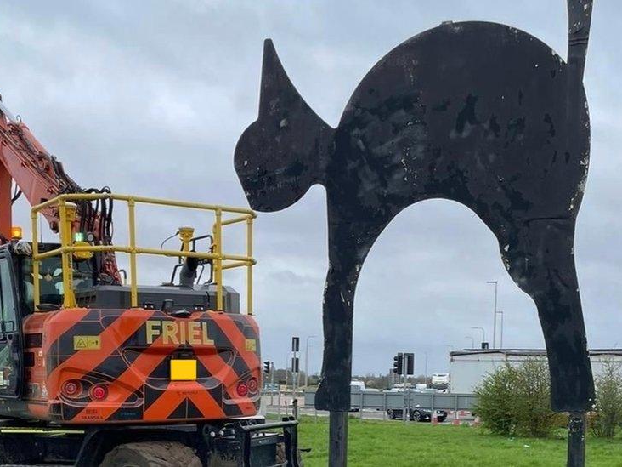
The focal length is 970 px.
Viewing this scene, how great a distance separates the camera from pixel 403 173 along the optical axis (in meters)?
6.77

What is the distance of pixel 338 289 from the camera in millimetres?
6922

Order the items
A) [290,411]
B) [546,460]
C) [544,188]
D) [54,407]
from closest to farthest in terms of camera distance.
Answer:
[544,188], [54,407], [546,460], [290,411]

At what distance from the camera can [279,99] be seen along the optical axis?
7091 mm

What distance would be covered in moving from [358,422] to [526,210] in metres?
19.2

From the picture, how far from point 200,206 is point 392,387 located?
96.9 feet

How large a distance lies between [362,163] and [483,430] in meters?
16.9

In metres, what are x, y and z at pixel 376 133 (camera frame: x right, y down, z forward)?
(0.46, -0.70, 6.84)

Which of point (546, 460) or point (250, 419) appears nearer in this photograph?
point (250, 419)

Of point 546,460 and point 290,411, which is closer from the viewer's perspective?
point 546,460

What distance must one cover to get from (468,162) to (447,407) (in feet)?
88.4

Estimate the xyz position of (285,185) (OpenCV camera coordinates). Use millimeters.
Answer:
(-184, -349, 7119)

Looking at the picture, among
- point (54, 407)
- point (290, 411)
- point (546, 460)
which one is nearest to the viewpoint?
point (54, 407)

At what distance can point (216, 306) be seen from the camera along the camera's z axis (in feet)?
31.0

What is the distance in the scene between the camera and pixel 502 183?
652 cm

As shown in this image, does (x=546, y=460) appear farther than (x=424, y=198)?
Yes

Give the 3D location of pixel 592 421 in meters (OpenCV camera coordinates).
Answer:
(6.51, 4.34, 22.52)

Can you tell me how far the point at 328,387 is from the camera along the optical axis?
6.93m

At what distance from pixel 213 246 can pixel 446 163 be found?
3.64 m

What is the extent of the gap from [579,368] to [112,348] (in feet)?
13.4

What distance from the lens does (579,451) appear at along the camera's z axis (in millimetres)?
6391

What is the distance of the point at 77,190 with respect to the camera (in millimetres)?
11547

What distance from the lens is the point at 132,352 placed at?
8.58 meters
